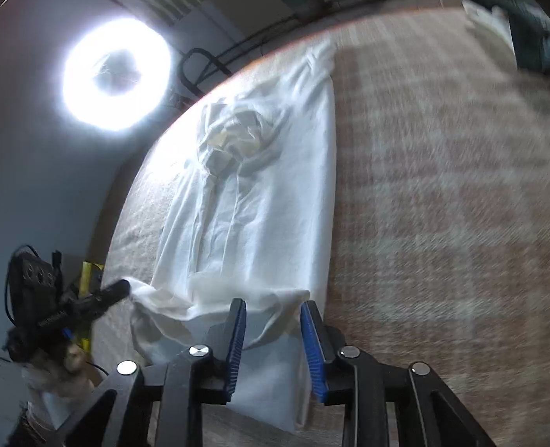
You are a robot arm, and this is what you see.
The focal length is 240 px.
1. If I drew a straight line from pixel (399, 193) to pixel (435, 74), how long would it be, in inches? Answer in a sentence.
The distance is about 5.2 inches.
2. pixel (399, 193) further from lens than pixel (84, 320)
nope
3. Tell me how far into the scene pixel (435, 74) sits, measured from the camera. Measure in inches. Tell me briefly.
Around 5.9 inches.
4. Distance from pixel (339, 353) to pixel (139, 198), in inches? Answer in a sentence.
That's roughly 20.4 inches.
